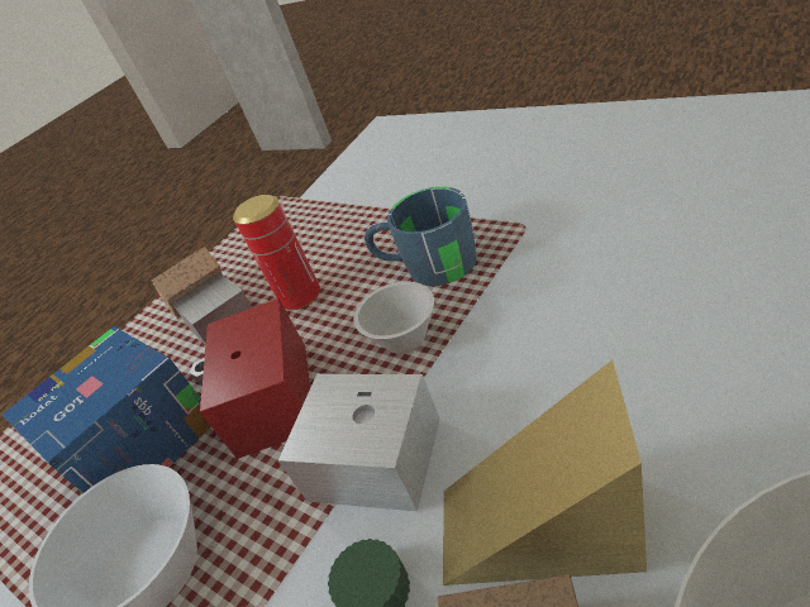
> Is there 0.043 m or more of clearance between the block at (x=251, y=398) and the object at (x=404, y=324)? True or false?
True.
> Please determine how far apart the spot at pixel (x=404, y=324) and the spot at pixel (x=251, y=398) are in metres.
0.181 m.
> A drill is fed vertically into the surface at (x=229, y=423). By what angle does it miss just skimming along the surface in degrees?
0°.
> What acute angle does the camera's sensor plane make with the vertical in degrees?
39°.
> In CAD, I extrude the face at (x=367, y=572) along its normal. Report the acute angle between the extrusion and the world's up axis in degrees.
0°.
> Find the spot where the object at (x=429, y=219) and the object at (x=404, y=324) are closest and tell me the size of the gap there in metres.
0.038 m.
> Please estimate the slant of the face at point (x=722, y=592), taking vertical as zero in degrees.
12°.
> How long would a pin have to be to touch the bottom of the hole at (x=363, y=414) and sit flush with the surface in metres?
0.006 m.
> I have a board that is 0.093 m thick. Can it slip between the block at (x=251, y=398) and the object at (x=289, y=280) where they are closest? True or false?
False.
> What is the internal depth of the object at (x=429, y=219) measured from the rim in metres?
0.071 m.
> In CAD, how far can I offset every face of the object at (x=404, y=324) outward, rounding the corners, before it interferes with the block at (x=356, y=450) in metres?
0.059 m.
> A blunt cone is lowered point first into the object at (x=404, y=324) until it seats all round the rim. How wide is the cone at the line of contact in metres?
0.074 m.
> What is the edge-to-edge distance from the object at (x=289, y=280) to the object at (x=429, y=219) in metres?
0.071 m.
